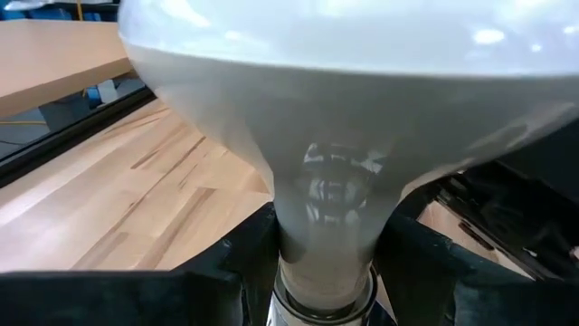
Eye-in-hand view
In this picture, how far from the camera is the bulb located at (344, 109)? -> It's 5.0 cm away.
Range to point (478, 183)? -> Point (478, 183) sits about 13.6 cm away.
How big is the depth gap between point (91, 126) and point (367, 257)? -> 36.9 cm.
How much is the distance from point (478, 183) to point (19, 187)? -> approx 42.8 cm
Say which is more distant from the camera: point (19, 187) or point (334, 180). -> Point (19, 187), I'd say.
